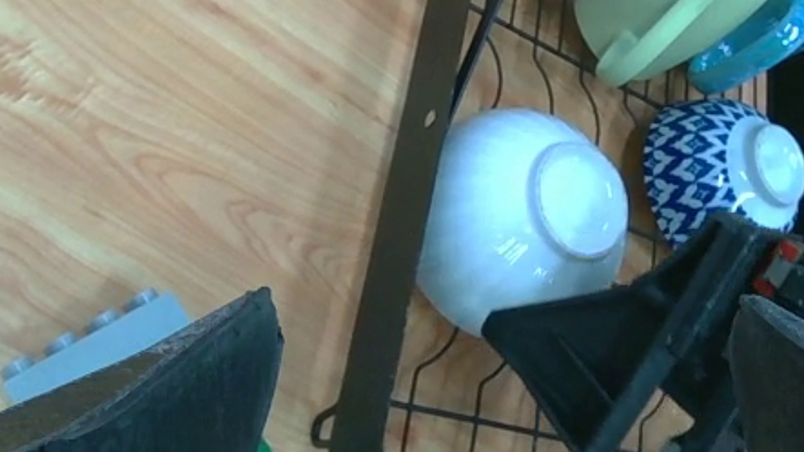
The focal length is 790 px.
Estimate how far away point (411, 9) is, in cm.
43.7
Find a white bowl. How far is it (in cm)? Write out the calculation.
Position in the image: (527, 213)
Edges: (430, 207), (623, 249)
Span in the image = √((623 − 430)² + (249 − 207)²) = 198 px
Physical span ≈ 9.1 cm
Distance from the camera = focal length × physical span / span in the image = 790 × 9.1 / 198 = 36.3 cm
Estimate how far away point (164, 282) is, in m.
0.330
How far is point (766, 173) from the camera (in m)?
0.457
